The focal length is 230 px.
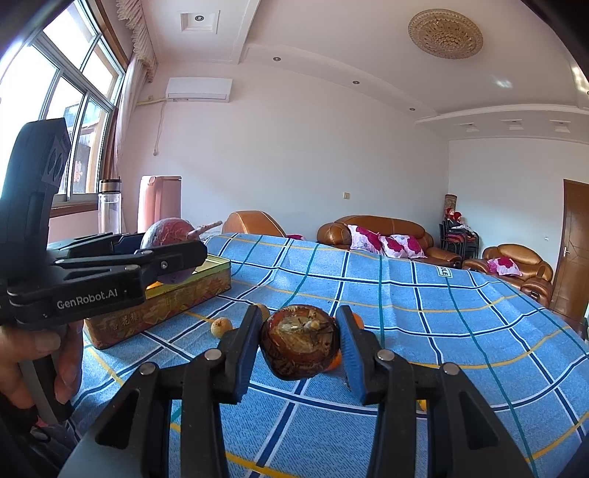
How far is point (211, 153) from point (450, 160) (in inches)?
175.90

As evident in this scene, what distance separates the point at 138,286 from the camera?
0.088 meters

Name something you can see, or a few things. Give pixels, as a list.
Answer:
- smaller brown fruit [221, 327]

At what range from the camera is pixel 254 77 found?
2.200 metres

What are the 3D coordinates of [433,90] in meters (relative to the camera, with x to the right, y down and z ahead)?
(2.012, -2.397, 2.213)

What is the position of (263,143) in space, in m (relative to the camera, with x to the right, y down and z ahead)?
(-0.414, -1.330, 2.493)

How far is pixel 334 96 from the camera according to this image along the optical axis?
2.627 metres

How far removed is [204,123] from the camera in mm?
2185

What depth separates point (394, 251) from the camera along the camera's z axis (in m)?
2.542

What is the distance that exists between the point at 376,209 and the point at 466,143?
2.678m

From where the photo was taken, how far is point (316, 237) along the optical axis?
298.7 cm

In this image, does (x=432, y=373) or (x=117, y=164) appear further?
(x=117, y=164)

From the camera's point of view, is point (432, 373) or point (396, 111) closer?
point (432, 373)

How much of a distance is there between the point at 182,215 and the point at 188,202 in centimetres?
16.5

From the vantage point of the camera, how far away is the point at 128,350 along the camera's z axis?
184 millimetres

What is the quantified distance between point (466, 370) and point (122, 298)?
328 millimetres

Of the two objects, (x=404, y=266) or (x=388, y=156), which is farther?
(x=388, y=156)

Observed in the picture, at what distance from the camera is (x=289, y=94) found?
242.1cm
